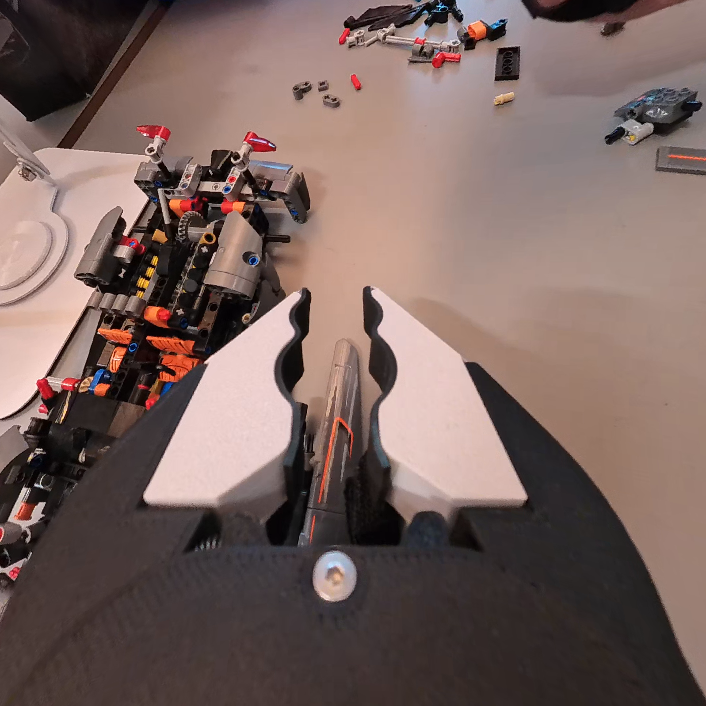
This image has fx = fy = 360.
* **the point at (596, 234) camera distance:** 0.202 m
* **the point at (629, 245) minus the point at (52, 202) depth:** -0.079 m
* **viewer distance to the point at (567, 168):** 0.218 m
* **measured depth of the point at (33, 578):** 0.053 m
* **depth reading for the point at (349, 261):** 0.222 m
